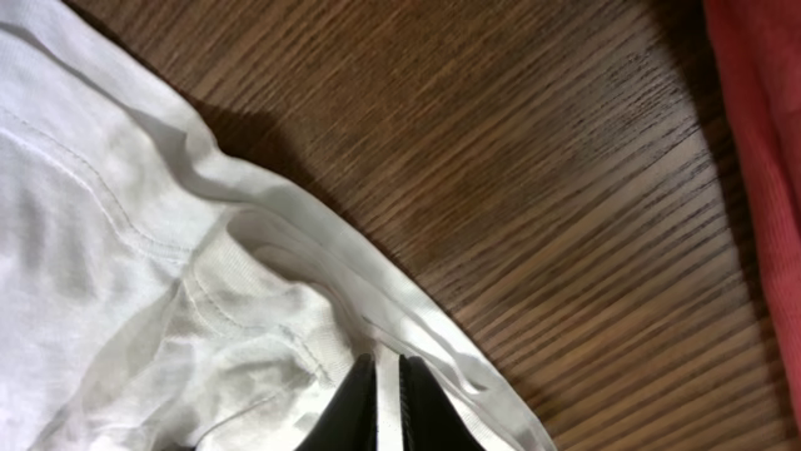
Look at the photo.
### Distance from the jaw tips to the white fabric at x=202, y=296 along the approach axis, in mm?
It's 20 mm.

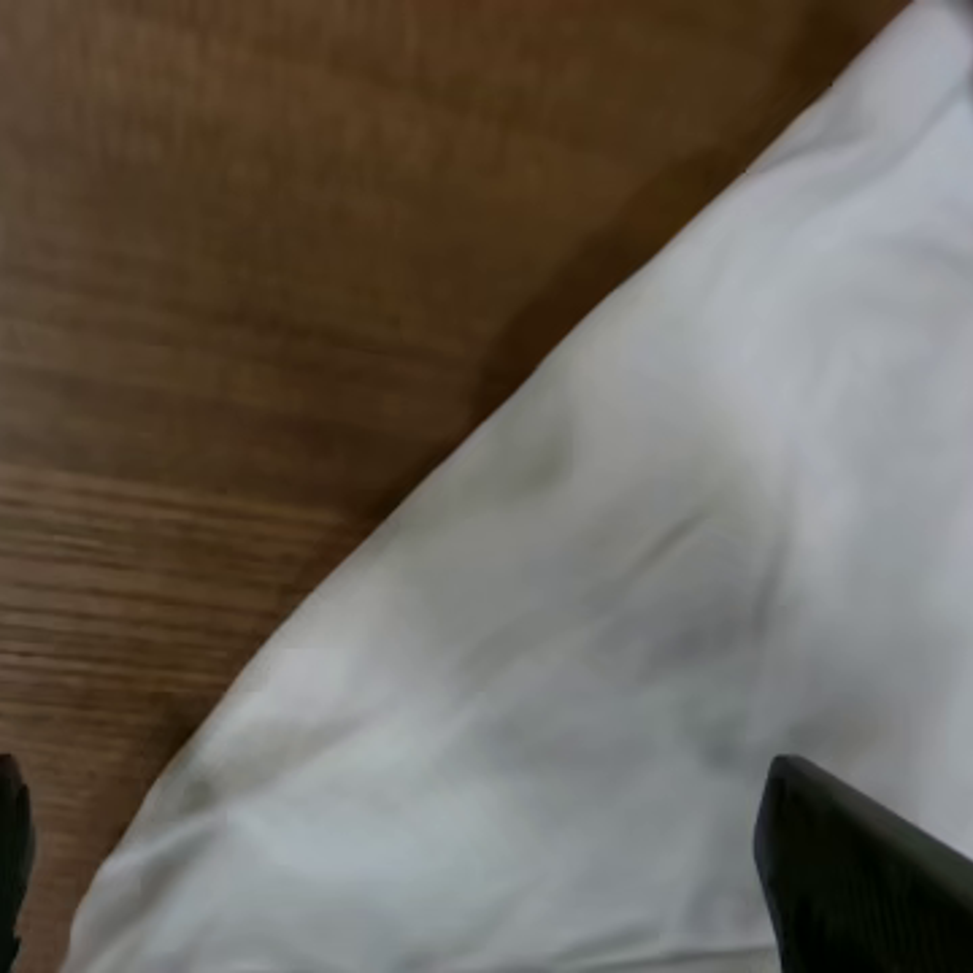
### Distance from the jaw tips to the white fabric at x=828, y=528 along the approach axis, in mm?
It's 74 mm.

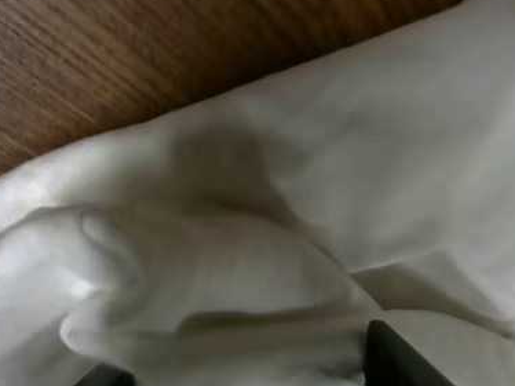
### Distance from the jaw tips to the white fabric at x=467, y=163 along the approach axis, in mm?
It's 30 mm.

